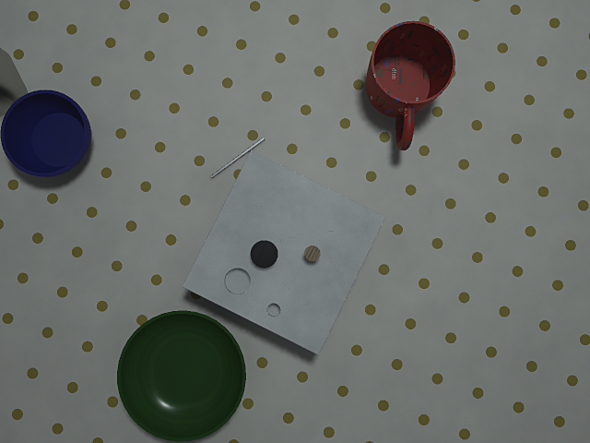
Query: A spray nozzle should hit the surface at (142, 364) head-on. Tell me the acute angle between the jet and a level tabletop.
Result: 57 deg.
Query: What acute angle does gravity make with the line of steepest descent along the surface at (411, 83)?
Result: 90 deg.
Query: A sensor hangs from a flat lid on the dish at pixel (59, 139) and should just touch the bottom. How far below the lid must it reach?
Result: 3 centimeters.
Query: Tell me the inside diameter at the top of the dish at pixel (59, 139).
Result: 8 centimeters.
